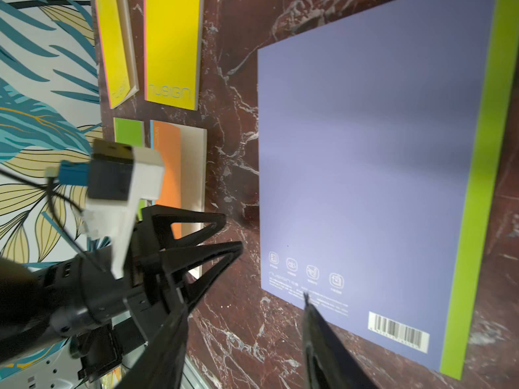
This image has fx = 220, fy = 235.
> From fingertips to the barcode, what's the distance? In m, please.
around 0.138 m
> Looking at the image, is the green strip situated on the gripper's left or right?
right
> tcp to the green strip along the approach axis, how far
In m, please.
around 0.045 m
